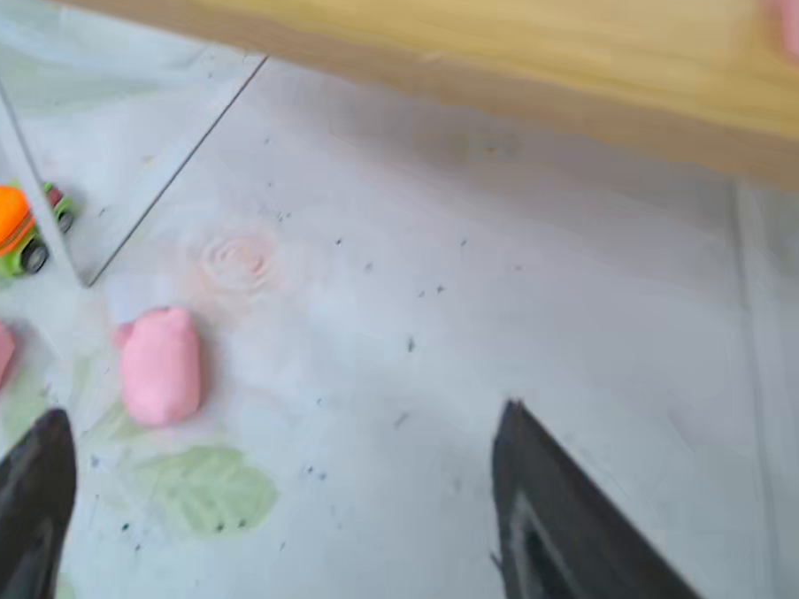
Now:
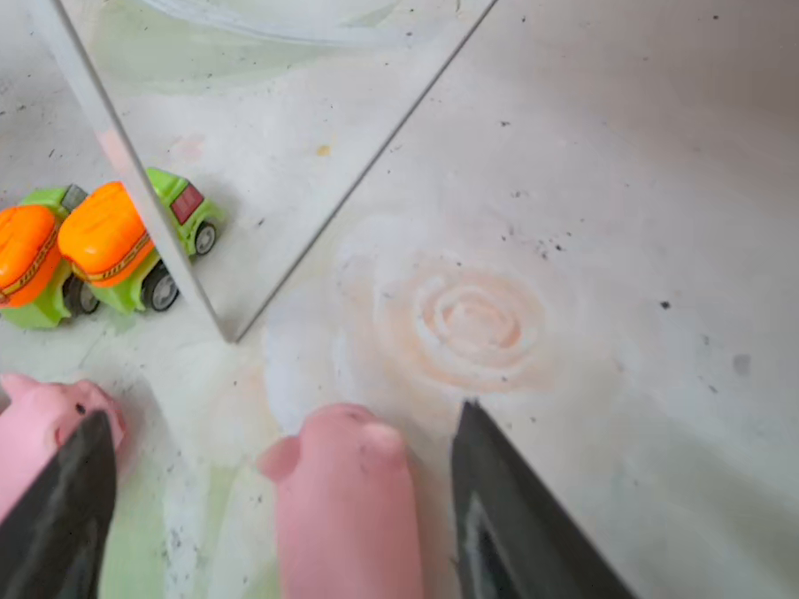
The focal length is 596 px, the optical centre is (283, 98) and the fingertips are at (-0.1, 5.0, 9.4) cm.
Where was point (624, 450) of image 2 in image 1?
[308, 315]
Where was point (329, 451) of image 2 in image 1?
[150, 327]
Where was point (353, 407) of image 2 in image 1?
[164, 307]
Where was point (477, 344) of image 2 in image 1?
[238, 272]
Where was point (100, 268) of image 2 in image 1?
out of view
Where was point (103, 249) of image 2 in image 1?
out of view
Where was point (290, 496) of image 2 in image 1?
[128, 353]
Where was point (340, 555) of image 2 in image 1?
[157, 378]
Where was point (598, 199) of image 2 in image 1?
[314, 184]
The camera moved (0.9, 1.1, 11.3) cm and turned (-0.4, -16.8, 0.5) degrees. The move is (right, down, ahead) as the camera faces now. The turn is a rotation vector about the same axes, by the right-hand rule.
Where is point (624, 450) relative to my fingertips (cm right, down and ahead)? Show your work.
In image 1: (308, 315)
Lens distortion: small
With the camera's turn undone = (308, 315) rotated by (0.4, 16.8, -0.5) degrees = (492, 322)
Disparity in x = 492 - 624 = -132 px
Pixels from centre = 492 - 283 = 209 px
Depth = (focal length · move right - pixels from centre · move ahead) / disparity = (596 · 0.9 - 209 · 11.3) / (-132) = (536.4 - 2361.7) / (-132) = -1825.3 / (-132) = 13.8 cm
Right of the camera ≈ 7.9 cm
Down from the camera ≈ 7.6 cm
Offset = (right, down, depth) - fingertips = (7.9, 7.6, 13.8) - (-0.1, 5.0, 9.4) = (8.0, 2.6, 4.4) cm
Between the fingers? no
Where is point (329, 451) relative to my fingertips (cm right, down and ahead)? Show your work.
In image 1: (150, 327)
Lens distortion: small
With the camera's turn undone = (150, 327) rotated by (0.4, 16.8, -0.5) degrees = (329, 318)
Disparity in y = 318 - 451 = -133 px
Pixels from centre = 318 - 98 = 220 px
Depth = (focal length · move down - pixels from centre · move ahead) / disparity = (596 · 1.1 - 220 · 11.3) / (-133) = (655.6 - 2486) / (-133) = -1830.4 / (-133) = 13.8 cm
Right of the camera ≈ 1.1 cm
Down from the camera ≈ 7.6 cm
Offset = (right, down, depth) - fingertips = (1.1, 7.6, 13.8) - (-0.1, 5.0, 9.4) = (1.2, 2.6, 4.4) cm
Between the fingers? no
